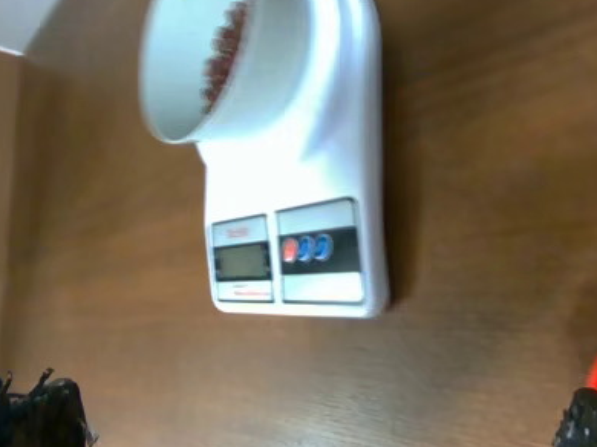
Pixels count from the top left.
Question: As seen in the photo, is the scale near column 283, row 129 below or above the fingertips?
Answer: above

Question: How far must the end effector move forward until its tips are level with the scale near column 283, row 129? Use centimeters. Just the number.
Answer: 20.0

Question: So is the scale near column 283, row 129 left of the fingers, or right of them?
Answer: left

